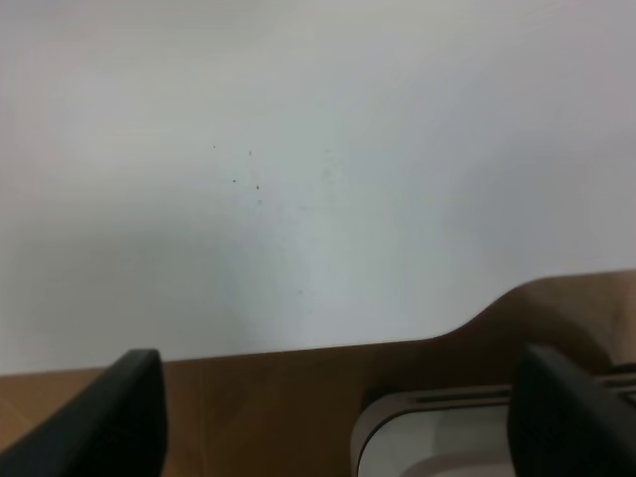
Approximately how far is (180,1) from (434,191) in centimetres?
14.9

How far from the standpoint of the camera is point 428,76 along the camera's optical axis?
1.005 feet

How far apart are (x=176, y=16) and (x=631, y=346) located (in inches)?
30.40

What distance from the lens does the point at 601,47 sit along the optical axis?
31.1cm

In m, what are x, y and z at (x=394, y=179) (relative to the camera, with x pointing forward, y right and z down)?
(0.304, 0.036, -0.028)

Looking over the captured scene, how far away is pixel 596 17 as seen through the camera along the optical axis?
31.2cm

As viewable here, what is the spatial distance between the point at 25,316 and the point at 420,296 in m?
0.18

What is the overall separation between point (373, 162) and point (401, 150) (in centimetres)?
1.5

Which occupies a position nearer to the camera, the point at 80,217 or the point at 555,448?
the point at 555,448

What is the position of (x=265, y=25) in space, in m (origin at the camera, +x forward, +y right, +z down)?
(0.302, -0.025, -0.100)

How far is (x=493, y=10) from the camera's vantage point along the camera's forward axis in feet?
1.01

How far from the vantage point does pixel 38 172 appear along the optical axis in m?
0.30

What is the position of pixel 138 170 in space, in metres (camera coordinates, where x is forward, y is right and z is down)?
(0.298, -0.083, -0.032)

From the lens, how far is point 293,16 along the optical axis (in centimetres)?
30.3

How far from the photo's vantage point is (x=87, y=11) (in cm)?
29.8

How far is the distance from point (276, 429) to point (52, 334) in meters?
0.54

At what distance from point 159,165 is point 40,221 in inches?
2.34

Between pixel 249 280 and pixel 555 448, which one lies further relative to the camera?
pixel 249 280

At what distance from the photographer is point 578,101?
1.017 ft

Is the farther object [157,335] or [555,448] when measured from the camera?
[157,335]

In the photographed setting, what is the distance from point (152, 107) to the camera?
0.980ft
